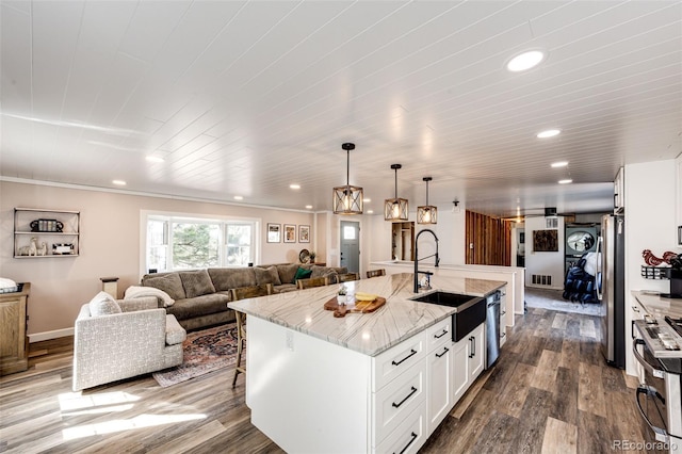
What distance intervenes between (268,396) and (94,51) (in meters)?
2.34

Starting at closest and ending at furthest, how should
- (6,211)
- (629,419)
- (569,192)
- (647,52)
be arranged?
(647,52), (629,419), (6,211), (569,192)

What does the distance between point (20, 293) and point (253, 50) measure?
4120mm

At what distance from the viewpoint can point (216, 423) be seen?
93.7 inches

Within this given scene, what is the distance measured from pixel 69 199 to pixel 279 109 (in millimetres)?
4734

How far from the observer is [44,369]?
3408mm

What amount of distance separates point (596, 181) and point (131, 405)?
6.22 meters

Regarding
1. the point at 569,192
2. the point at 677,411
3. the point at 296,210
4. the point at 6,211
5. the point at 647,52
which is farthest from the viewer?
the point at 296,210

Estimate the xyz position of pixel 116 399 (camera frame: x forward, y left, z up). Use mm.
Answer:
(2770, 2123, -1629)

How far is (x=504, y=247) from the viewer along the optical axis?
1064 centimetres

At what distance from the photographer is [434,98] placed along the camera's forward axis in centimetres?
180

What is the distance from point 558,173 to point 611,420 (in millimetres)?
2631

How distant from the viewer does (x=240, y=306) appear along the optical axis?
2492 millimetres

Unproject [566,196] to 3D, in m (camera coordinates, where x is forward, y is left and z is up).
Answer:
(5.55, -4.27, 0.58)

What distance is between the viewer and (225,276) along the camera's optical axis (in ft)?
19.4

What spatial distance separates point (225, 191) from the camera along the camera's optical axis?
528 cm

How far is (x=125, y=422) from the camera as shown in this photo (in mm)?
2408

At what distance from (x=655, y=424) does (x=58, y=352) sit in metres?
6.14

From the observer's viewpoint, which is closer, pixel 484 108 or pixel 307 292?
pixel 484 108

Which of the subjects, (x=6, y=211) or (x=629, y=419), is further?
(x=6, y=211)

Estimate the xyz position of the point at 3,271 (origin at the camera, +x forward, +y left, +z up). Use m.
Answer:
(4.11, 4.74, -0.62)

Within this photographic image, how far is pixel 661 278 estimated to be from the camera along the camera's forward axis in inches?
120

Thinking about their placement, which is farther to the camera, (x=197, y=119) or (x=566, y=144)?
(x=566, y=144)
